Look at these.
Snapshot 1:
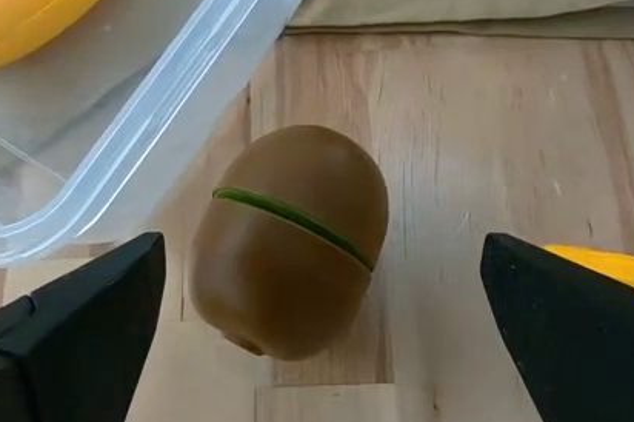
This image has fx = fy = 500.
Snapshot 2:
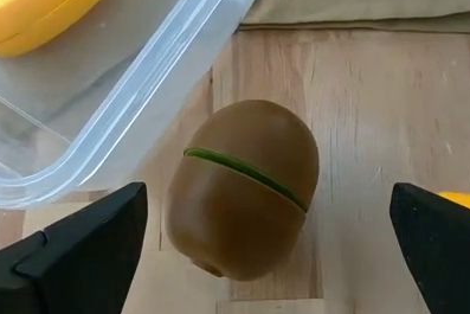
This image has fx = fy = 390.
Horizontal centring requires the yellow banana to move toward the right.
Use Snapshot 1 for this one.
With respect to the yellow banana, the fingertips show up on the right side of the frame.
